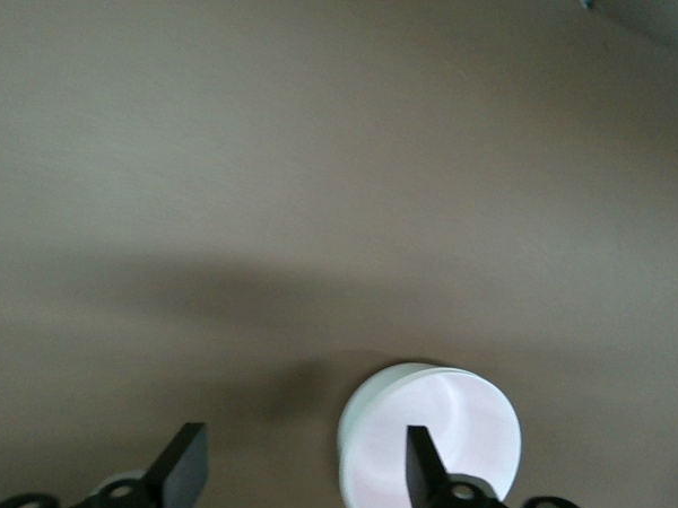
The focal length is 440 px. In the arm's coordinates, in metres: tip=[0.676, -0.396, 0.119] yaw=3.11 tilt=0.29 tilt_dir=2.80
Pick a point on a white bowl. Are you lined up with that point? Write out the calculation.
White bowl: pixel (469, 418)
Going straight down, the gripper lands at: (264, 342)
Error right in the image: about 0.139 m
Error up in the image: about -0.068 m
Image right, in the arm's axes = (cos(yaw), sin(yaw)) = (cos(3.11), sin(3.11)) = (-1.000, 0.032)
Image up, in the arm's axes = (-sin(yaw), cos(yaw)) = (-0.032, -1.000)
Move = error right * image right + error up * image up = 0.139 * (-1.000, 0.032) + (-0.068) * (-0.032, -1.000) = (-0.137, 0.072) m
New position = tip + move = (0.676, -0.396) + (-0.137, 0.072) = (0.539, -0.324) m
Length of the move = sqrt((-0.137)^2 + 0.072^2) = 0.155 m
Lined up (within 0.02 m)? 0.155 >= 0.02, so no
